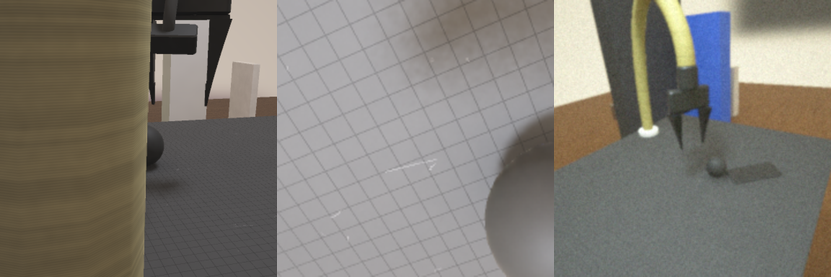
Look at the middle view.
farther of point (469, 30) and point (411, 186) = Point (411, 186).
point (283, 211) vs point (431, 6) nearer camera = Point (431, 6).
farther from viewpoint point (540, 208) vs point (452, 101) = Point (452, 101).
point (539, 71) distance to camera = 190 mm.
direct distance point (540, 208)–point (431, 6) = 91 mm.
